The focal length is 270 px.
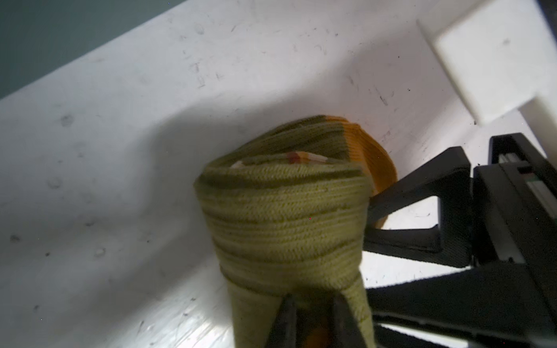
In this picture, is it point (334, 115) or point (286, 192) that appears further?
point (334, 115)

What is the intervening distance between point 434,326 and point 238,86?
0.380 ft

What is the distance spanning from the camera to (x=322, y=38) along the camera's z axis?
144 millimetres

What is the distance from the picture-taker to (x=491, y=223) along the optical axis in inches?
3.92

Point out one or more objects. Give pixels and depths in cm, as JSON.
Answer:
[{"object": "counter", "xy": [98, 178], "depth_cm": 10.8}]

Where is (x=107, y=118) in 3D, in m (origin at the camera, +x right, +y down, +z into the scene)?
(-0.062, -0.019, 0.106)

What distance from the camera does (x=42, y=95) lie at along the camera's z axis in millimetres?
99

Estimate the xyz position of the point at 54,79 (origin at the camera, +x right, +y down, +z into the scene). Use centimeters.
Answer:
(-7.5, -3.1, 10.0)

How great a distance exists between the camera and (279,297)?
0.092 meters

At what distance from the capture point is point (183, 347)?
128 millimetres

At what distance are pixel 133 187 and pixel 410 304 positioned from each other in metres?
0.110

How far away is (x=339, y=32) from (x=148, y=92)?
106 millimetres

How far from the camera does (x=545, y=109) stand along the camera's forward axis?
2.30 inches

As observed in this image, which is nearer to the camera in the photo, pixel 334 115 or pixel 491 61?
pixel 491 61

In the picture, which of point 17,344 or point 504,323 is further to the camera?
point 17,344

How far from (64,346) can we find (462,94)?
0.153 meters

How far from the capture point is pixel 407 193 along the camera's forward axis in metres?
0.126

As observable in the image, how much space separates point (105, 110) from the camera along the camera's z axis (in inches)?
4.17
